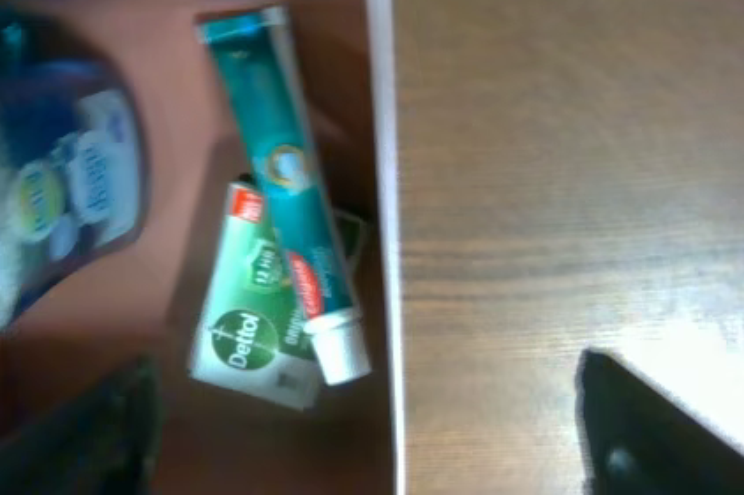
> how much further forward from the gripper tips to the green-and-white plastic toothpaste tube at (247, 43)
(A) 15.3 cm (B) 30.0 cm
(A)
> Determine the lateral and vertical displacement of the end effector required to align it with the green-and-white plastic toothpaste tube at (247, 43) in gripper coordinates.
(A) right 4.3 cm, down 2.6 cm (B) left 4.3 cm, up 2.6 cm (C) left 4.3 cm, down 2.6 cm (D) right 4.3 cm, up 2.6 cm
(B)
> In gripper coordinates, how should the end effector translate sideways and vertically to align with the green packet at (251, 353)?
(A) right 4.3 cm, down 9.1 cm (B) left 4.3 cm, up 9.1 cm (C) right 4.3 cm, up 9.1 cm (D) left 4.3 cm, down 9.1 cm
(D)
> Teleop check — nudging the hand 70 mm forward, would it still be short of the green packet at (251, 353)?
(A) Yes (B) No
(A)
